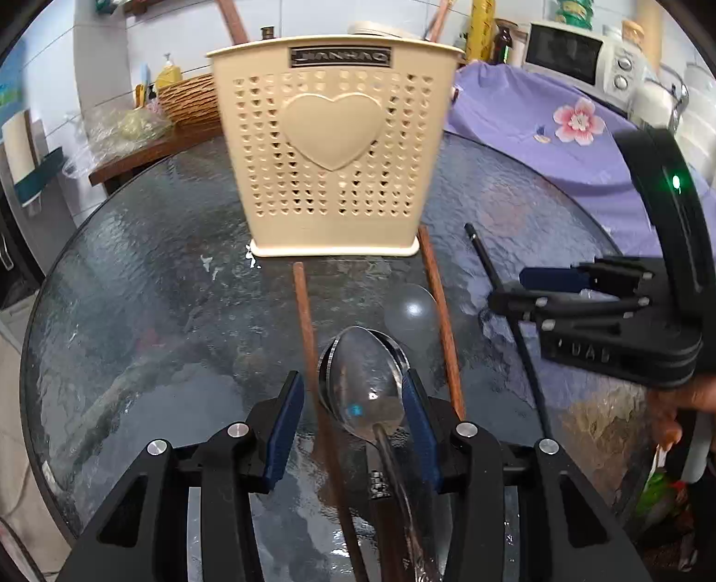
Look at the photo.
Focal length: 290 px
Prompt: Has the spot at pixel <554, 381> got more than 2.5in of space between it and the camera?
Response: Yes.

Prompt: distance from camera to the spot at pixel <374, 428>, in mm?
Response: 126mm.

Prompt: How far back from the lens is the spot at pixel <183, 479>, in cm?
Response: 5.8cm.

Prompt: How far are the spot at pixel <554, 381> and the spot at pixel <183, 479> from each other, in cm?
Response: 20.4cm.

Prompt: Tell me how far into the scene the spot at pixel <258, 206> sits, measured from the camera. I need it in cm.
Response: 18.2cm.

